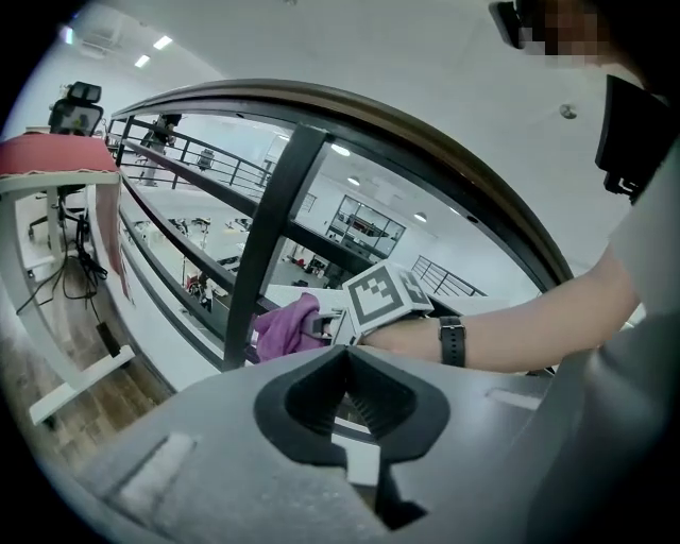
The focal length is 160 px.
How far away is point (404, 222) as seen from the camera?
7124mm

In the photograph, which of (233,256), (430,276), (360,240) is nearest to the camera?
(233,256)

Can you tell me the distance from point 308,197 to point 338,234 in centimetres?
222.5

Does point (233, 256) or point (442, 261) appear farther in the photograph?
point (442, 261)

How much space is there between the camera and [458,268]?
4.193m

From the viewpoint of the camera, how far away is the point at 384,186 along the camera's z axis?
5.286m

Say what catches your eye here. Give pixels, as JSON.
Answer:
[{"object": "dark watch", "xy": [453, 343]}, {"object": "curved handrail", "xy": [426, 137]}, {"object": "dark upright post", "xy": [271, 245]}]

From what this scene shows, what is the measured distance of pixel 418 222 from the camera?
670.8 centimetres

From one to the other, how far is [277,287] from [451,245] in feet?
18.891

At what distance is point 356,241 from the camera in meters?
7.666

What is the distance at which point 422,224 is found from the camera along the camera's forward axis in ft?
21.970

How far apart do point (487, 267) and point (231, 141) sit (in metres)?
8.788

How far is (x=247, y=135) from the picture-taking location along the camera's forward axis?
413.9cm

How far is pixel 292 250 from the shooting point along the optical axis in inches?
307.54

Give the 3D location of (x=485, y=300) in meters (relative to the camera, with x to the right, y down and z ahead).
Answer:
(1.812, 0.426, 1.605)

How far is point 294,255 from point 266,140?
16.852 ft

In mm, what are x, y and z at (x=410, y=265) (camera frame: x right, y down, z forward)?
(3282, -69, 7246)
